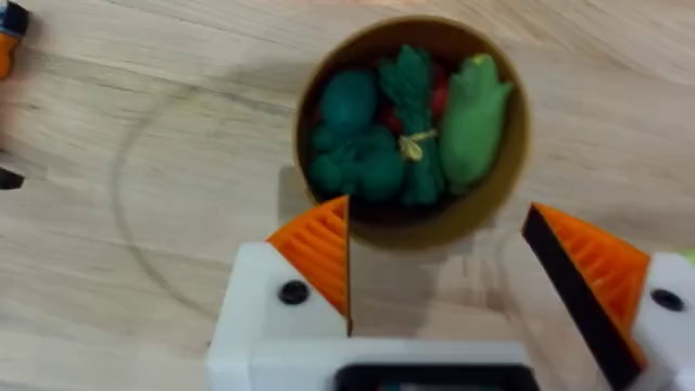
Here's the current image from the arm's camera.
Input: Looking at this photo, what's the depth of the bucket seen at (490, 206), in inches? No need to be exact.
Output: 10 in
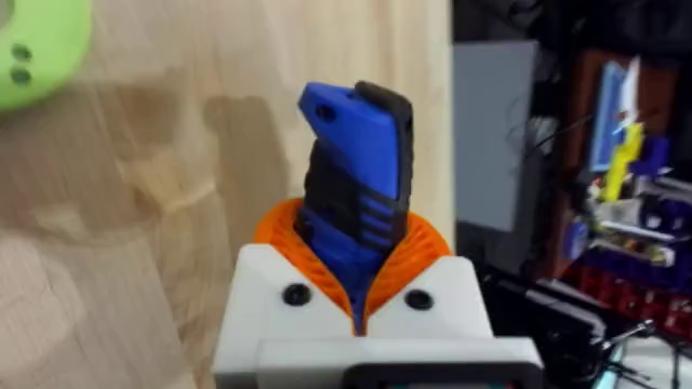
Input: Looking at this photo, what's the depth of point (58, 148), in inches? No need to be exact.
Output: 7 in
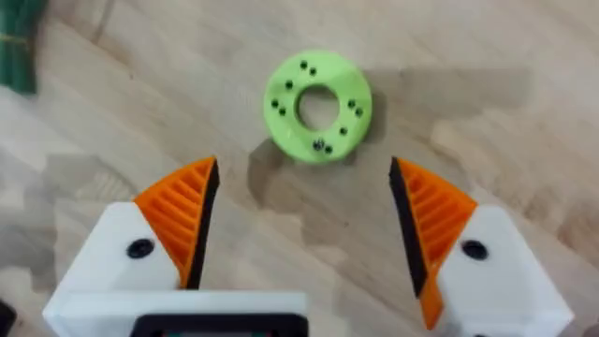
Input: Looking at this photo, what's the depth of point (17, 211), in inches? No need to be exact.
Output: 14 in
